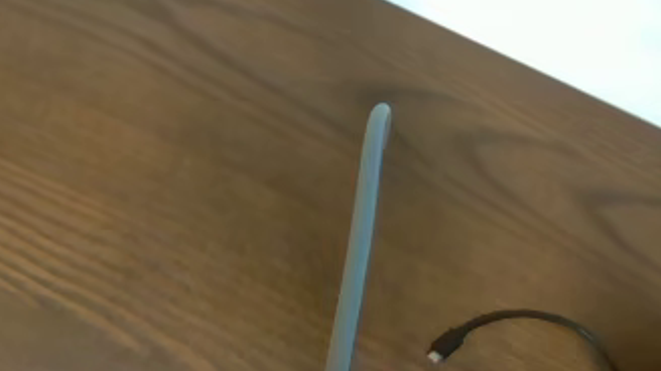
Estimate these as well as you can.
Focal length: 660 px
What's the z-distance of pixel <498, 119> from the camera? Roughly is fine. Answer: About 55 centimeters.
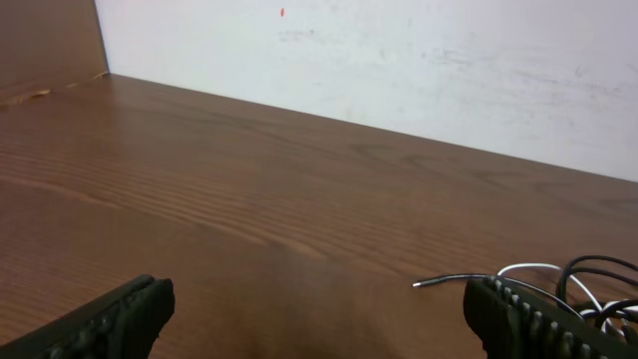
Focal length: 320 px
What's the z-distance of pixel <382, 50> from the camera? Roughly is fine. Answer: About 54 centimeters.
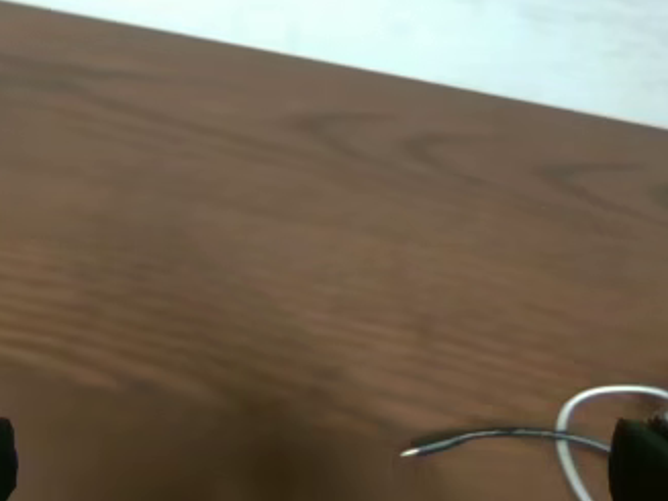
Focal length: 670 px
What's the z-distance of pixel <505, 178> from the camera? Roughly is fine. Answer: About 52 centimeters.
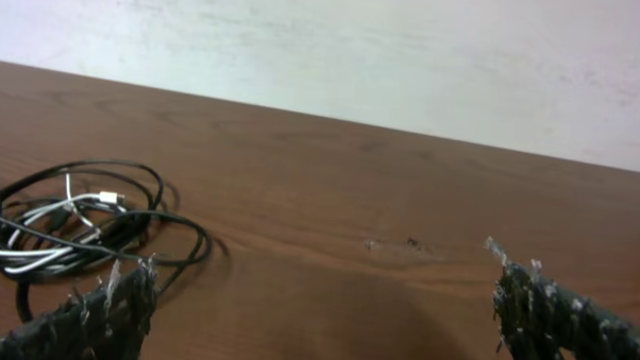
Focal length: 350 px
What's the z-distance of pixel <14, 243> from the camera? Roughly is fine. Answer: About 29 centimeters.
